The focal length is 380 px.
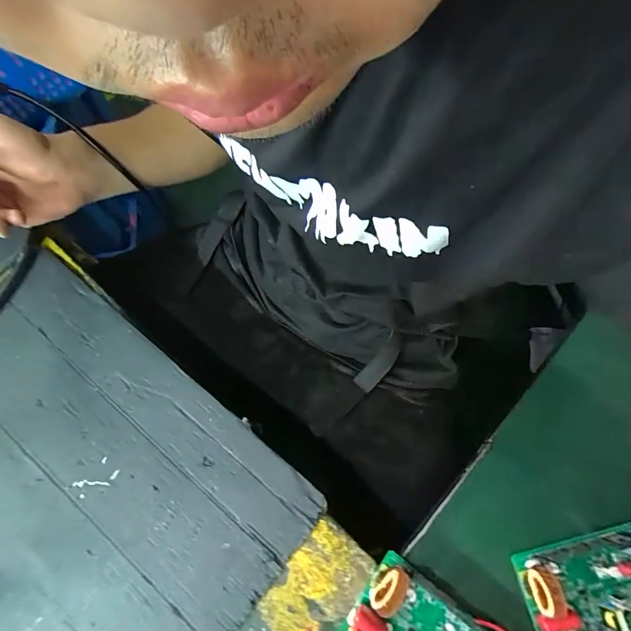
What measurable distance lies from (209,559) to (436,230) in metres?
0.326

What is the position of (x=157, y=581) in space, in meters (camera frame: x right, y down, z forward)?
(-0.133, 0.228, 0.321)

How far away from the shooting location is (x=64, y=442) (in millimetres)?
353

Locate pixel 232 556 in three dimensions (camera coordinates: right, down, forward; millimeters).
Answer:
(-71, 211, 326)

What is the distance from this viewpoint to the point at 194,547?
332 mm

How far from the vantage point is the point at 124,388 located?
1.219 feet

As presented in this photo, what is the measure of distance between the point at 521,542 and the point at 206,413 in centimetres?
33.0

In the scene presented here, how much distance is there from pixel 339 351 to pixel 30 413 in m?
0.314

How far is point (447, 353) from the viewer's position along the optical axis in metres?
0.460

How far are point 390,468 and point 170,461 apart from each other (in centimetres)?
26.8

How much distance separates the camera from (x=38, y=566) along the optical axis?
32.9 cm

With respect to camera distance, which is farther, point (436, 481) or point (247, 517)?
point (436, 481)

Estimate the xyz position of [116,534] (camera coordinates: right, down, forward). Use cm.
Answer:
(-17.6, 19.6, 33.8)

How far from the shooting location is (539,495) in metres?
0.386

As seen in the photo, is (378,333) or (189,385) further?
(378,333)

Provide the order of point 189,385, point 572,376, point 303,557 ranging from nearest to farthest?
point 303,557 < point 189,385 < point 572,376

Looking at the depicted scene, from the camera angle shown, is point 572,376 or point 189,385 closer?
point 189,385

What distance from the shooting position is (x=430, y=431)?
478 millimetres

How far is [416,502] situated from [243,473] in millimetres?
228

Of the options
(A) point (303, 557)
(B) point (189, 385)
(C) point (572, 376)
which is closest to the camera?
(A) point (303, 557)

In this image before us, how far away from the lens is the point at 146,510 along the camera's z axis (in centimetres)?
34.1

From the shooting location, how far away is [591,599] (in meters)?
0.310

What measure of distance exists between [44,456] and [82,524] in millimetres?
71
